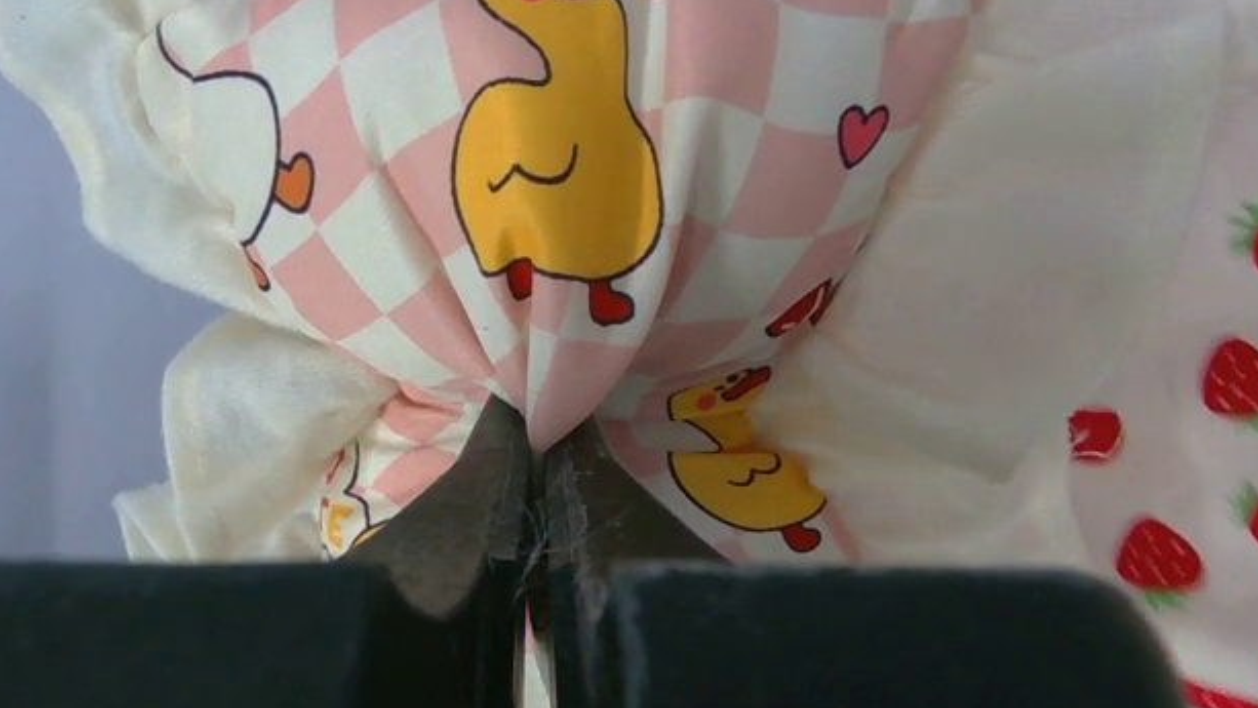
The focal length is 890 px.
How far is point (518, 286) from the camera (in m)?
0.114
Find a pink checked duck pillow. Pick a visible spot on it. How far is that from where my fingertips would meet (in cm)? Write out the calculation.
Where the fingertips would meet: pixel (541, 409), depth ≈ 14.9 cm
Pink checked duck pillow: pixel (571, 148), depth ≈ 10.9 cm
Forward = object depth − fingertip depth = 10.9 − 14.9 = -4.0 cm
Right of the fingertips ≈ 0.4 cm
Down from the fingertips ≈ -3.7 cm
Total distance = √(forward² + right² + down²) = √((-4.0)² + 0.4² + (-3.7)²) = 5.5 cm
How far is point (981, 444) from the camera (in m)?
0.151
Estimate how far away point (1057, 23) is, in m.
0.146
